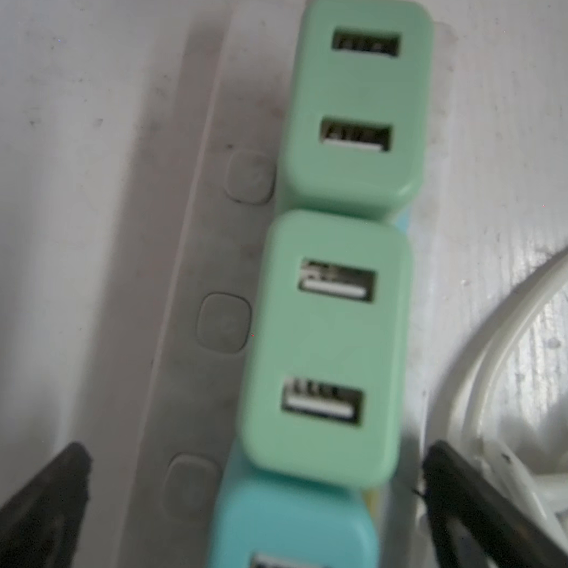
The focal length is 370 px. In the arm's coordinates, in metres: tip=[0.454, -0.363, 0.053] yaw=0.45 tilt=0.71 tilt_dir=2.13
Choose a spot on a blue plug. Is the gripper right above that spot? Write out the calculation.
Blue plug: at (295, 528)
Where the gripper would land: (252, 460)
Gap right in the picture ≈ 0.009 m
Gap up in the picture ≈ 0.001 m
Picture right, in the arm's axes = (cos(yaw), sin(yaw)) = (cos(0.45), sin(0.45)) = (0.900, 0.435)
Picture up, in the arm's axes = (-sin(yaw), cos(yaw)) = (-0.435, 0.900)
Move = gap right × picture right + gap up × picture up = 0.009 × (0.900, 0.435) + 0.001 × (-0.435, 0.900) = (0.008, 0.005) m
Target = tip + move = (0.454, -0.363) + (0.008, 0.005) = (0.462, -0.358) m
Distance to move = √(0.008² + 0.005²) = 0.009 m
Lined up (within 0.02 m)? 0.009 < 0.02, so yes
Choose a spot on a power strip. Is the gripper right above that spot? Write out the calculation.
Power strip: at (188, 269)
Where the gripper would land: (252, 460)
Gap right in the picture ≈ -0.019 m
Gap up in the picture ≈ 0.047 m
Picture right, in the arm's axes = (cos(yaw), sin(yaw)) = (cos(0.45), sin(0.45)) = (0.900, 0.435)
Picture up, in the arm's axes = (-sin(yaw), cos(yaw)) = (-0.435, 0.900)
Move = gap right × picture right + gap up × picture up = -0.019 × (0.900, 0.435) + 0.047 × (-0.435, 0.900) = (-0.038, 0.034) m
Target = tip + move = (0.454, -0.363) + (-0.038, 0.034) = (0.416, -0.329) m
Distance to move = √((-0.038)² + 0.034²) = 0.051 m
Lined up (within 0.02 m)? 0.051 ≥ 0.02, so no
